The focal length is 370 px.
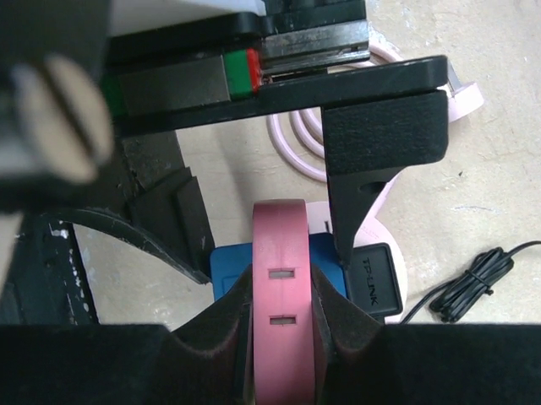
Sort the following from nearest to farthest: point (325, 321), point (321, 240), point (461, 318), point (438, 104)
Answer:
point (438, 104)
point (325, 321)
point (321, 240)
point (461, 318)

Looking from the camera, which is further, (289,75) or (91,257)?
(91,257)

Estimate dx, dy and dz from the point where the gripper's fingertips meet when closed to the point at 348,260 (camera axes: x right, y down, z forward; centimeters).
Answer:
(2.9, -0.3, 0.9)

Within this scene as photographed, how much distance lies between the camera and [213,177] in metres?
0.260

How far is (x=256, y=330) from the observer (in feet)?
0.321

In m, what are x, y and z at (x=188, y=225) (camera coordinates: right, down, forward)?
(-0.035, 0.010, 0.158)

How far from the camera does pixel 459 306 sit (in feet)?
0.781

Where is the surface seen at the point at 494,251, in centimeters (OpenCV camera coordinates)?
(15.8, 3.5, 24.8)

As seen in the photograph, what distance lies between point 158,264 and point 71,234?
6.2 centimetres

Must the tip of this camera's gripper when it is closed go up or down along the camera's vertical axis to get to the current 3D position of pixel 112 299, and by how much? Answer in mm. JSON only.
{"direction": "down", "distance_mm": 37}

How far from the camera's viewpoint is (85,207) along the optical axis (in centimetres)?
10.4

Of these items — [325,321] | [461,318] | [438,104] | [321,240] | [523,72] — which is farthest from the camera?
[523,72]

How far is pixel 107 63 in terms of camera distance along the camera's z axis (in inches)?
2.56

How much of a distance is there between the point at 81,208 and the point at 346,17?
84mm

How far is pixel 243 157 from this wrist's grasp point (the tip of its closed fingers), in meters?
0.131

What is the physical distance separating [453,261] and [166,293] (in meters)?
0.199

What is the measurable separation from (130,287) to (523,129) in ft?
0.999

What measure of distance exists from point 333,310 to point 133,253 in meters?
0.196

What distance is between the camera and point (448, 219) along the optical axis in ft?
0.835

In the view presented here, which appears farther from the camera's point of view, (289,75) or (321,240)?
(321,240)

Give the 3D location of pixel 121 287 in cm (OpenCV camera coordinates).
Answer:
(-10.0, 5.7, 25.0)

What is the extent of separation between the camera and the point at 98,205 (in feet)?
0.355

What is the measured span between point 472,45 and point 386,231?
0.534ft

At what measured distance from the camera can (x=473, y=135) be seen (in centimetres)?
26.3

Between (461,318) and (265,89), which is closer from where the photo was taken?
(265,89)

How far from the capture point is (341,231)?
132 millimetres

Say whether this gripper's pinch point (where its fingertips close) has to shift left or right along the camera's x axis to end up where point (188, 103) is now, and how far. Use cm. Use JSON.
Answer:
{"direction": "left", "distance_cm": 1.9}
